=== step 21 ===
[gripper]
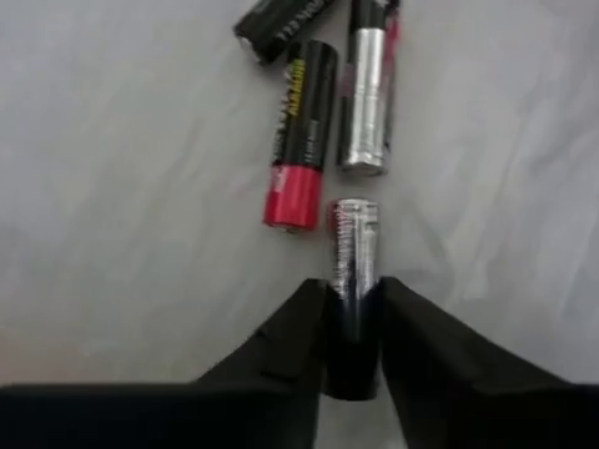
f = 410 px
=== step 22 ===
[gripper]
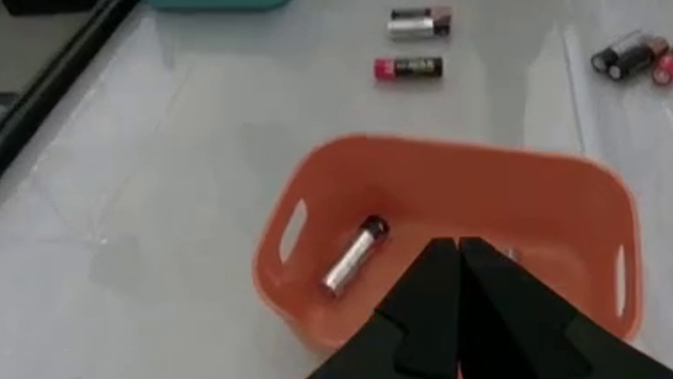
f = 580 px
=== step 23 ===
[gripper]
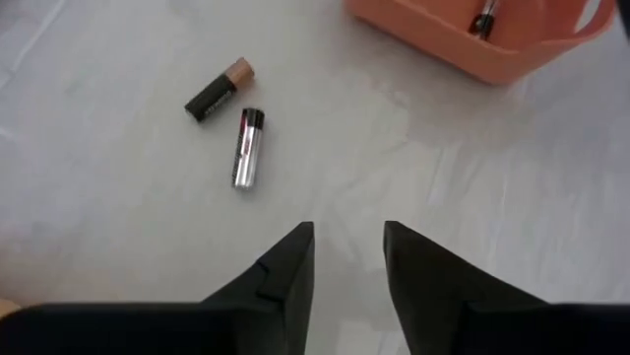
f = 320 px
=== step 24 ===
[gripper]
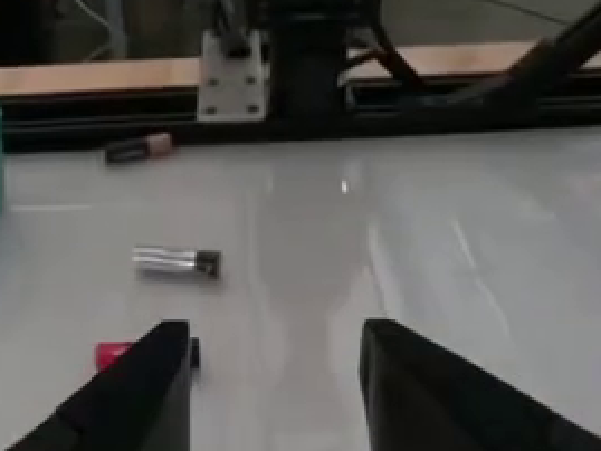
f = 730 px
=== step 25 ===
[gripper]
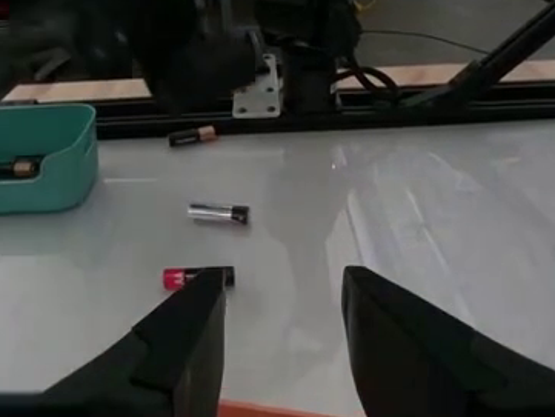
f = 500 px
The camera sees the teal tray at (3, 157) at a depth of 477 mm.
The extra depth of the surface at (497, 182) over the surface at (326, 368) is 152 mm.
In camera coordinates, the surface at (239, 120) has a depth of 519 mm.
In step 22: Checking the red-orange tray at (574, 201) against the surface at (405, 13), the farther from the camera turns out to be the surface at (405, 13).
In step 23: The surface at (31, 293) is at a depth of 172 mm.
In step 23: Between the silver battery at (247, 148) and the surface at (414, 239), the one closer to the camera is the surface at (414, 239).
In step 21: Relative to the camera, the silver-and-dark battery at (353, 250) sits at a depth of 89 mm.
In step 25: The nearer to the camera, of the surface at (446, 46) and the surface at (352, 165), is the surface at (352, 165).
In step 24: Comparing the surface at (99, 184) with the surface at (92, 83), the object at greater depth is the surface at (92, 83).
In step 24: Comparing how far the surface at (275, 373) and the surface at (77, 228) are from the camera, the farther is the surface at (77, 228).
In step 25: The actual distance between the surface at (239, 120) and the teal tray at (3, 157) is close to 242 mm.
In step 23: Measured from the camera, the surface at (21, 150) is 190 mm away.
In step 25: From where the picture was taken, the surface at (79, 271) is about 353 mm away.
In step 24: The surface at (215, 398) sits 322 mm from the camera.
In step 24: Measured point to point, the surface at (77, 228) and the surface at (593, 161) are 336 mm apart.
